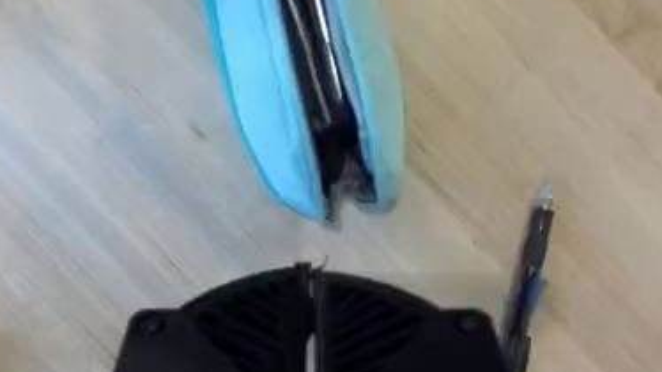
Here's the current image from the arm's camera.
* **point (342, 64) depth estimate (inches):** 11.9
* **camera-to-point (114, 213) distance (inches):** 14.5
* **point (199, 59) observed depth (inches):** 14.9
